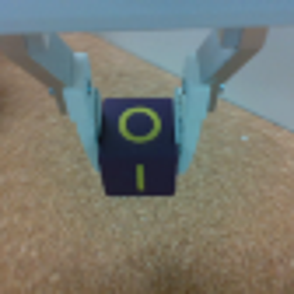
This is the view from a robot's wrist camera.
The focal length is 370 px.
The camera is 27.0 centimetres above the work surface.
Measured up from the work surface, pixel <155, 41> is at 2.5 centimetres.
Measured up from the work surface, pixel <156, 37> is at 3.1 centimetres.
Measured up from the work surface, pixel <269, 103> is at 1.6 centimetres.
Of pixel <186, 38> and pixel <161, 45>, pixel <186, 38> is higher.
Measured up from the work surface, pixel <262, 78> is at 3.8 centimetres.
